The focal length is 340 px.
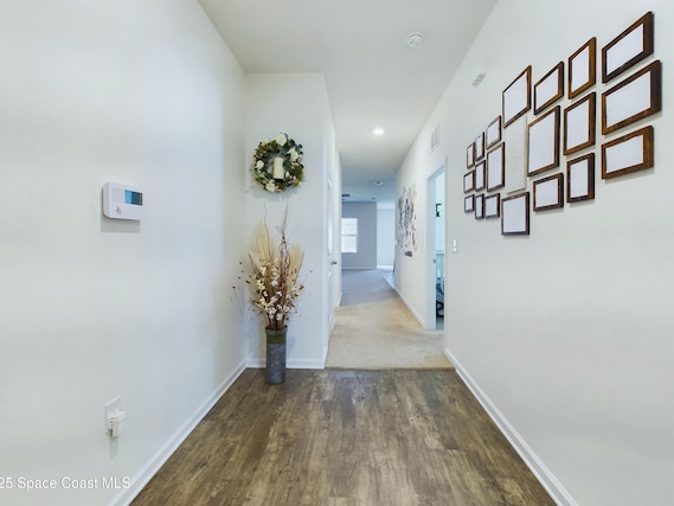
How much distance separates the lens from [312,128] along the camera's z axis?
3.07 metres

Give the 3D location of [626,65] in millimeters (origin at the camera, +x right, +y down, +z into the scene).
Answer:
(978, -632, 1104)

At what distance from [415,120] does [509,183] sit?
2.66 meters

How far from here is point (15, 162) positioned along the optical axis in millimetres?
1060

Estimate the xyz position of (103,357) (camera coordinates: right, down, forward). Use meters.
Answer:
(-0.95, 0.42, 1.41)

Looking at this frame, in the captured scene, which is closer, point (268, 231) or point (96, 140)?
point (96, 140)

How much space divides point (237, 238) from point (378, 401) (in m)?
1.74

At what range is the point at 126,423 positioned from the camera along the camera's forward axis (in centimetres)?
155

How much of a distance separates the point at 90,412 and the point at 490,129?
104 inches

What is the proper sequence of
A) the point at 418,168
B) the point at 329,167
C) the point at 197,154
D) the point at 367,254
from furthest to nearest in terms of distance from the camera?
the point at 367,254
the point at 418,168
the point at 329,167
the point at 197,154

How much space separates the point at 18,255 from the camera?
1074 millimetres

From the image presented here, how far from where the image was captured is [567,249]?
1427mm

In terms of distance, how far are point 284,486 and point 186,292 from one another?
1189mm

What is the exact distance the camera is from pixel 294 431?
209 cm

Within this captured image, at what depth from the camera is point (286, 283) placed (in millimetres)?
2837

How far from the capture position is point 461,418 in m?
2.20

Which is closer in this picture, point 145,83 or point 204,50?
point 145,83

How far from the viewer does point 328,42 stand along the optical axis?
261 cm

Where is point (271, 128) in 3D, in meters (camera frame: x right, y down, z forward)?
(-0.59, -1.13, 3.09)

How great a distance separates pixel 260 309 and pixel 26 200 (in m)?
2.12

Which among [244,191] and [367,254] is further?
[367,254]

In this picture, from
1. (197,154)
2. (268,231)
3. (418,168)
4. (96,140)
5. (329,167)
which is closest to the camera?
(96,140)

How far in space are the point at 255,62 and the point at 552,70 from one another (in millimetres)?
2334
